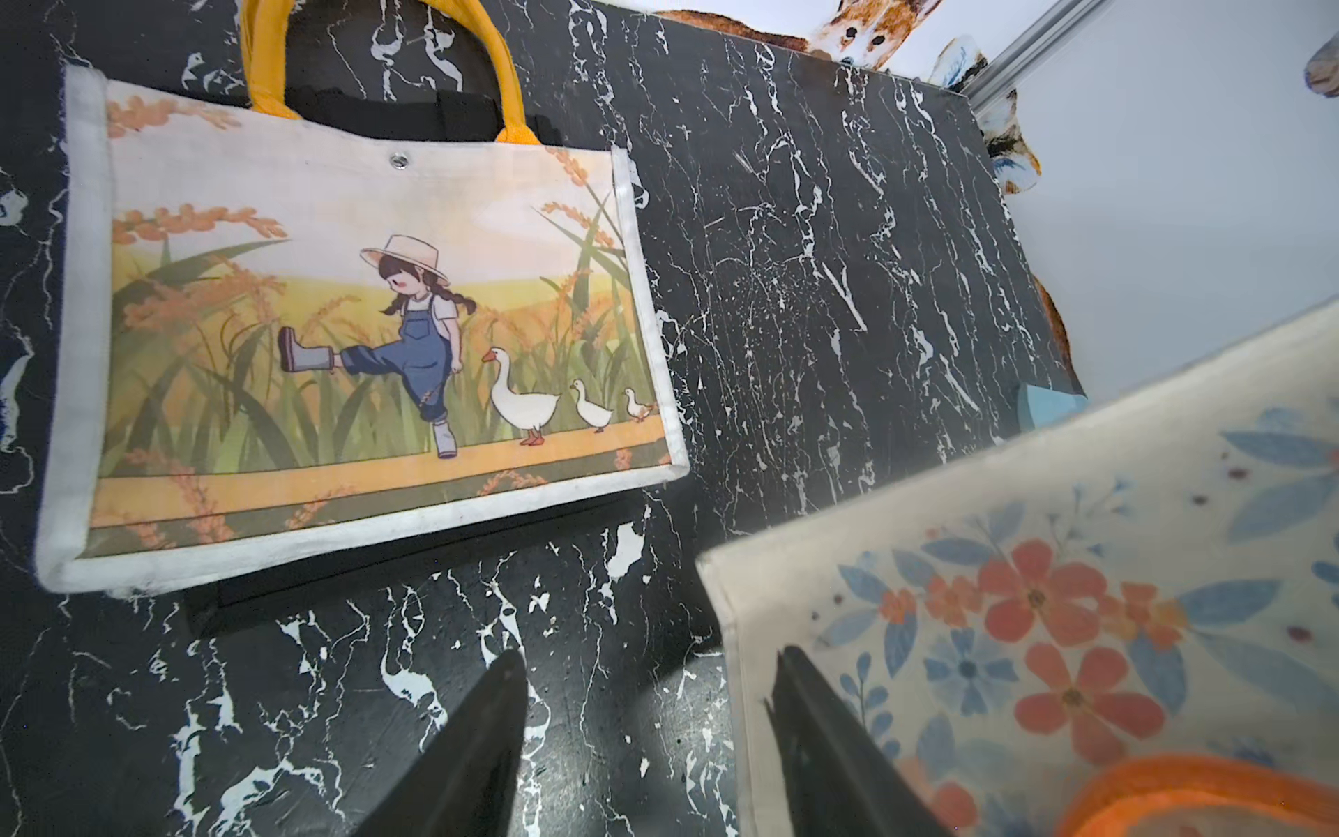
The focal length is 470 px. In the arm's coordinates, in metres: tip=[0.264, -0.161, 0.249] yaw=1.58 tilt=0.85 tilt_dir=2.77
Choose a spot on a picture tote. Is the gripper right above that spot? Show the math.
Picture tote: pixel (346, 347)
Where the gripper would land: (511, 599)
Gap right in the picture ≈ -0.112 m
Gap up in the picture ≈ 0.140 m
Picture right, in the arm's axes = (cos(yaw), sin(yaw)) = (cos(1.58), sin(1.58)) = (-0.009, 1.000)
Picture up, in the arm's axes = (-sin(yaw), cos(yaw)) = (-1.000, -0.009)
Move = gap right × picture right + gap up × picture up = -0.112 × (-0.009, 1.000) + 0.140 × (-1.000, -0.009) = (-0.139, -0.113) m
Target = tip + move = (0.264, -0.161) + (-0.139, -0.113) = (0.125, -0.274) m
Distance to move = √((-0.139)² + (-0.113)²) = 0.179 m
Lined up (within 0.02 m)? 0.179 ≥ 0.02, so no
